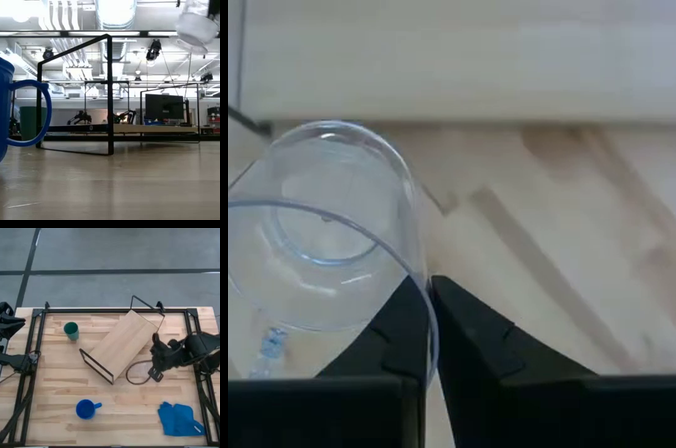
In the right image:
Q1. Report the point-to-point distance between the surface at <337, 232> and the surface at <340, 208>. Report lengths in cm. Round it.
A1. 1 cm

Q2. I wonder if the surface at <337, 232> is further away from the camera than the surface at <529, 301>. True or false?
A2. False

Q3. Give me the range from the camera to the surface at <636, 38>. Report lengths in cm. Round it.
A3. 31 cm

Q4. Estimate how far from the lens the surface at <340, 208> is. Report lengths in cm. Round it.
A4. 17 cm

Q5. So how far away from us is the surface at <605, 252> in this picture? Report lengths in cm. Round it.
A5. 35 cm

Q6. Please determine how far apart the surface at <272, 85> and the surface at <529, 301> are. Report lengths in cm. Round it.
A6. 27 cm

